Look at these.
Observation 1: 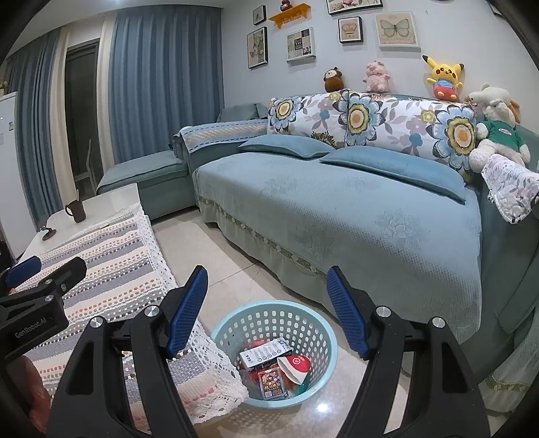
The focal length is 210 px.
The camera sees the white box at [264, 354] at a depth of 0.460 metres.
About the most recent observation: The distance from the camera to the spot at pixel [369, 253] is 0.476 metres.
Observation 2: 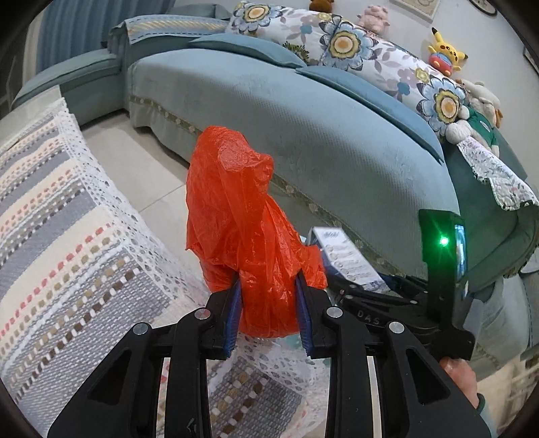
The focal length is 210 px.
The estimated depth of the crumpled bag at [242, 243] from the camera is 0.107 metres.
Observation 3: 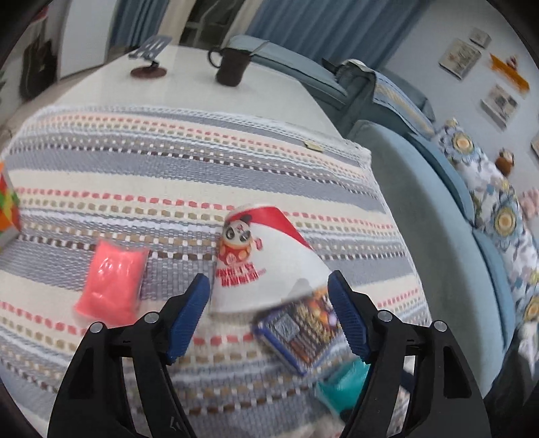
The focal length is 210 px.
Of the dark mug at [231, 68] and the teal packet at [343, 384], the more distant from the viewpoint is the dark mug.
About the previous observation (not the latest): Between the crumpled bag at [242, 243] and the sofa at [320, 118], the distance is 0.444 metres.
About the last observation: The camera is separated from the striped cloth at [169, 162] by 0.208 metres.
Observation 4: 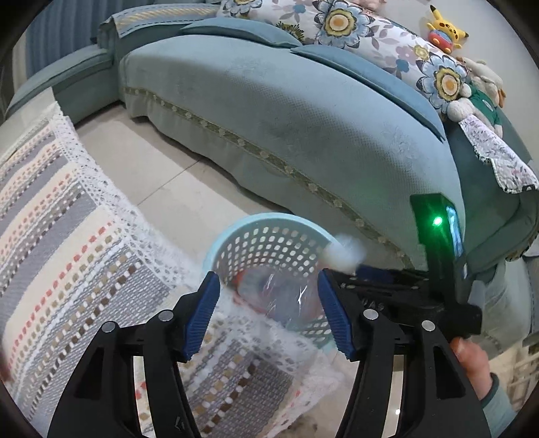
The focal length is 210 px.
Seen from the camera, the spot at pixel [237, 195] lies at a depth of 0.727 metres.
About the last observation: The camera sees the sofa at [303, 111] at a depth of 0.428 metres.
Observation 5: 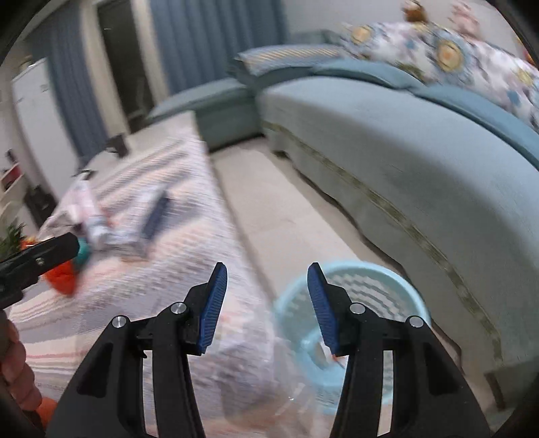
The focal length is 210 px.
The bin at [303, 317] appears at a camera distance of 0.398 metres.
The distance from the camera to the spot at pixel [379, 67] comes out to 0.672 metres.
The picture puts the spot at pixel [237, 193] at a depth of 1.021 metres.
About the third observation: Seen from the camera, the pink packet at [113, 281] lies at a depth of 0.103 metres.
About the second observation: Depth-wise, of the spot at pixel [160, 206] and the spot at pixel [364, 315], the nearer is the spot at pixel [364, 315].
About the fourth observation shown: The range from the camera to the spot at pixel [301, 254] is 0.455 metres.
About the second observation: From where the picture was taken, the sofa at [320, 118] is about 0.440 metres away.
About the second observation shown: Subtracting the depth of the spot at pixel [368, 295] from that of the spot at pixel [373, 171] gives 0.263 metres.
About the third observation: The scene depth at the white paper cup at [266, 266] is 0.142 metres.
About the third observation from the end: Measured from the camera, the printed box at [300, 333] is 0.145 metres away.
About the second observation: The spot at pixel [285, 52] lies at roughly 0.733 metres from the camera.
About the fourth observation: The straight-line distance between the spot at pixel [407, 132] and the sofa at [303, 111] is 0.296 metres.
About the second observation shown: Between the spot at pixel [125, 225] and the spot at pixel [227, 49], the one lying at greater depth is the spot at pixel [227, 49].
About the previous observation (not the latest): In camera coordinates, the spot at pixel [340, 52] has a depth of 0.593 metres.
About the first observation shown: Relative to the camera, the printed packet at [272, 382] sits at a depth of 0.394 metres.
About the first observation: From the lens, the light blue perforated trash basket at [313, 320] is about 0.440 metres away.
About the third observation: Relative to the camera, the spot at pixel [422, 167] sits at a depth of 0.754 metres.
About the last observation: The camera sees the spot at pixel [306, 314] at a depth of 0.402 metres.
